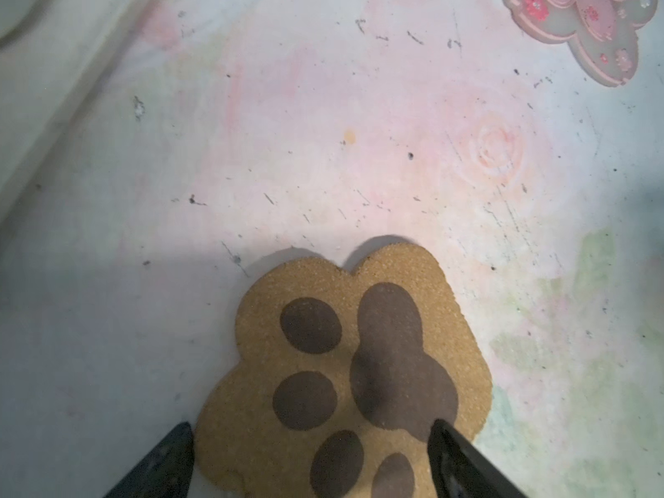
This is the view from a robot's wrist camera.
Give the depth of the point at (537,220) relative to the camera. 163 millimetres
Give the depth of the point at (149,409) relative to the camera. 86 millimetres
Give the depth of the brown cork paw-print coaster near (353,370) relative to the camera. 107 millimetres
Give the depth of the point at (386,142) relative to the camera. 133 millimetres
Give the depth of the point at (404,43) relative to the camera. 144 millimetres
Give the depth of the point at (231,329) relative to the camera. 98 millimetres
